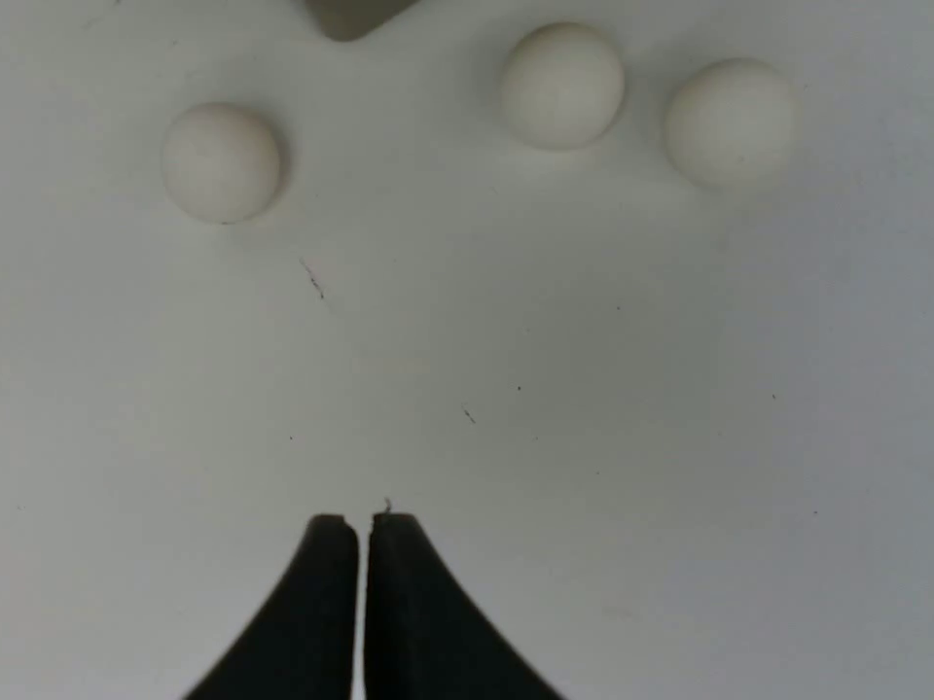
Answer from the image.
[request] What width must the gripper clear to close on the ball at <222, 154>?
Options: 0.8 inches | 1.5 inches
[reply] 1.5 inches
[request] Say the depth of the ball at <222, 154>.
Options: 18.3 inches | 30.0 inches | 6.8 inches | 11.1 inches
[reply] 11.1 inches
